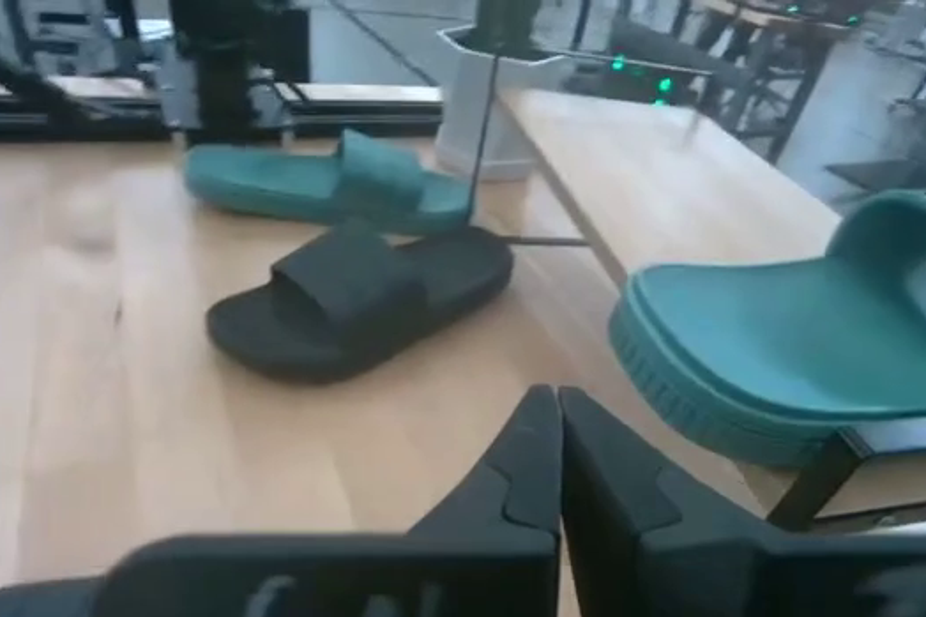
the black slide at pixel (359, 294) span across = 9.5 cm.
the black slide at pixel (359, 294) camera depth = 37.5 cm.
